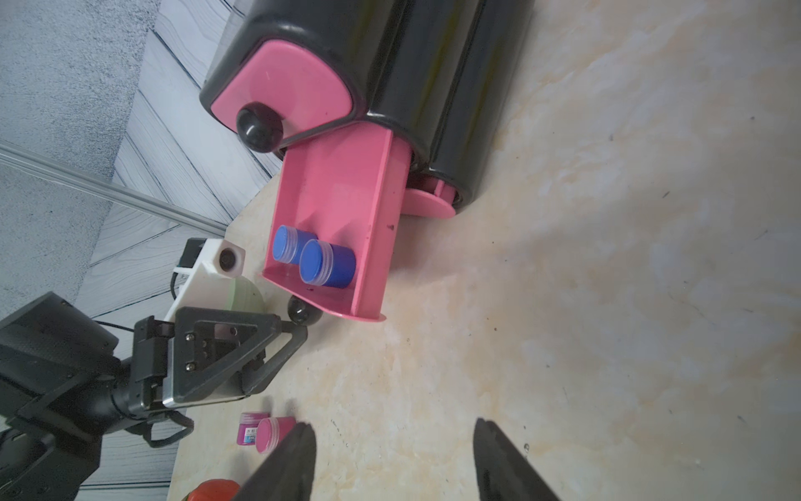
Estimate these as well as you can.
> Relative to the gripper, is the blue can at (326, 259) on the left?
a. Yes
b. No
a.
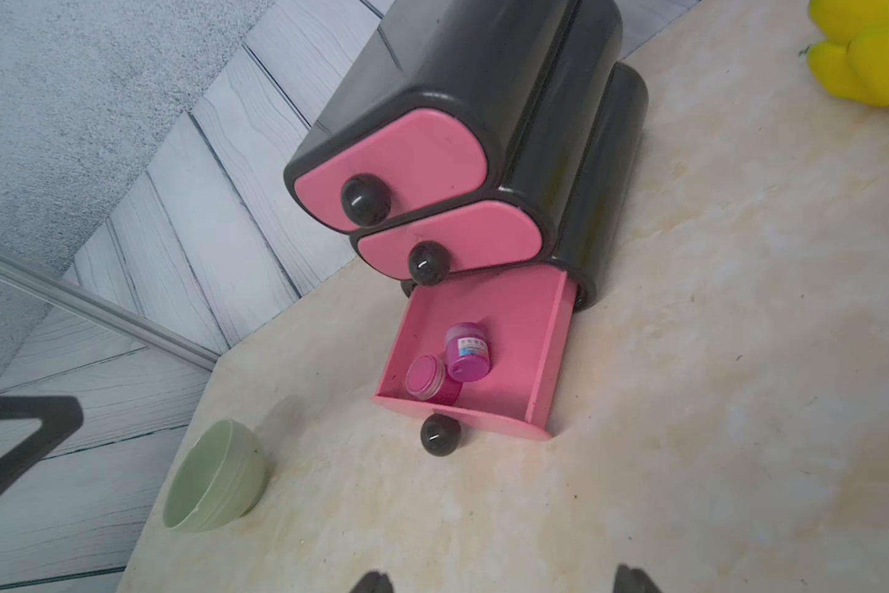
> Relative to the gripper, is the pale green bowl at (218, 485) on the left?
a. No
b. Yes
b.
